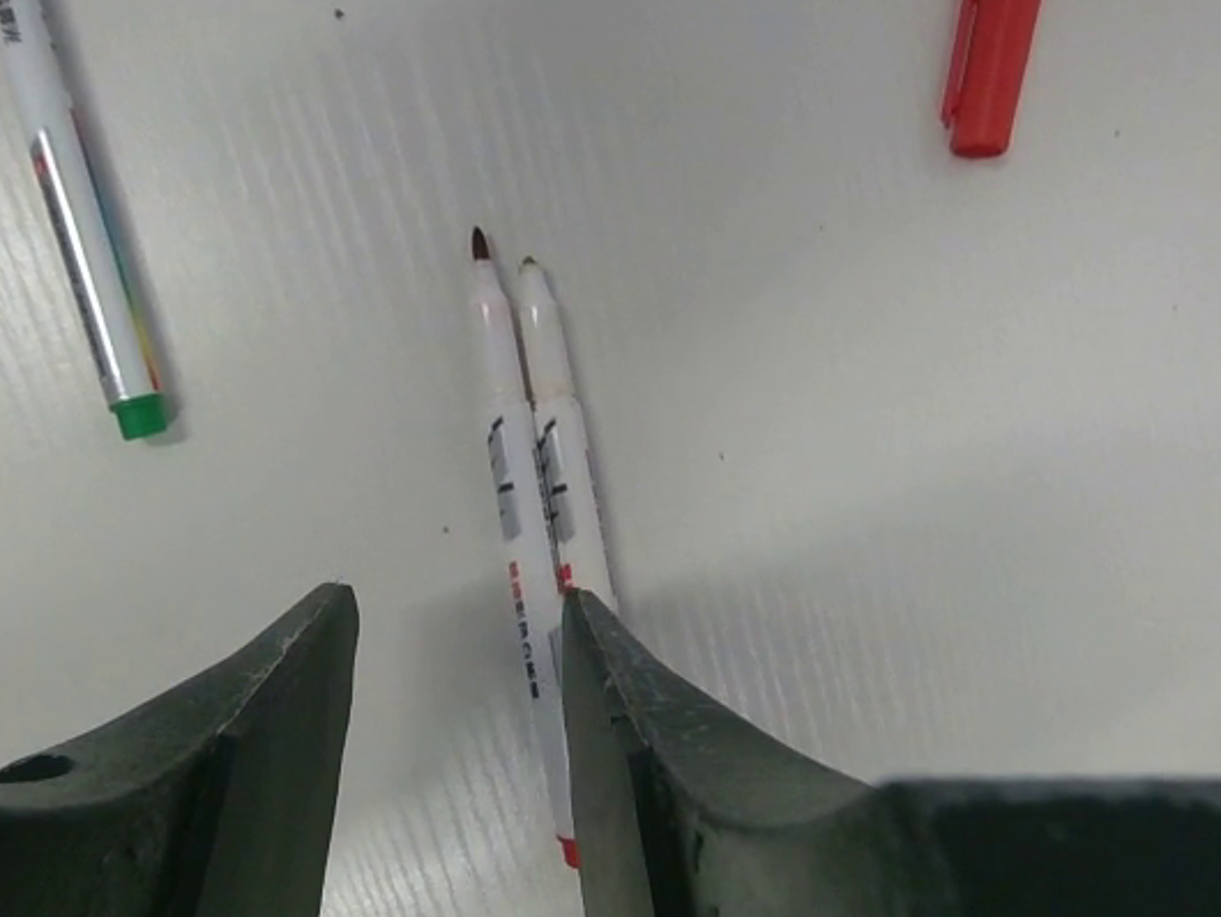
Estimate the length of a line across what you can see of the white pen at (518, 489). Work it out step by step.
True size ≈ 13.5 cm
Edge pixels: (478, 228), (576, 864)
Size in the image = √((576 - 478)² + (864 - 228)²) = 644 px
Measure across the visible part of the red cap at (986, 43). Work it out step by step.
True size ≈ 1.4 cm
Edge pixels: (957, 37), (1029, 53)
Size in the image = √((1029 - 957)² + (53 - 37)²) = 74 px
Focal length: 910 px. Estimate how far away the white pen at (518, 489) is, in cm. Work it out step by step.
Depth = focal length · true size / size in the image = 910 · 13.5 / 644 = 19.1 cm
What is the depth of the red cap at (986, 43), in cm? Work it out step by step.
Depth = focal length · true size / size in the image = 910 · 1.4 / 74 = 17.2 cm
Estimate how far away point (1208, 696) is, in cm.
20.7
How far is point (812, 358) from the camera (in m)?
0.192
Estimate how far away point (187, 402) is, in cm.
18.4
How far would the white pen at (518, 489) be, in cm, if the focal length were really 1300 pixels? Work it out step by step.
Depth = focal length · true size / size in the image = 1300 · 13.5 / 644 = 27.3 cm
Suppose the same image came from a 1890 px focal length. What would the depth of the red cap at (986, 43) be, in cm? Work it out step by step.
Depth = focal length · true size / size in the image = 1890 · 1.4 / 74 = 35.8 cm
